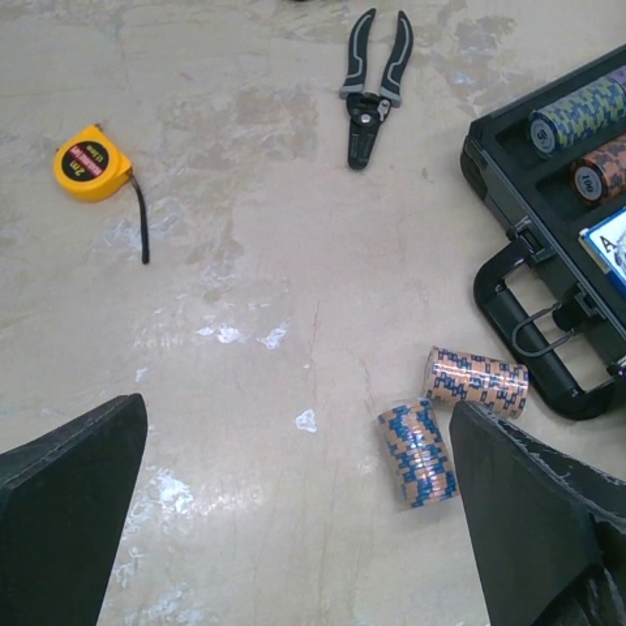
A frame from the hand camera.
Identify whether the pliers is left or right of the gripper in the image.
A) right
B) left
A
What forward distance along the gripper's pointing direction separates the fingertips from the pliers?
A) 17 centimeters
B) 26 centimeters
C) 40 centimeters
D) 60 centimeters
C
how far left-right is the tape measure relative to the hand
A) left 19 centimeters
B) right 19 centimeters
A
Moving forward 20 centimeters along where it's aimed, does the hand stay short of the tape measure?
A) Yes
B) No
A
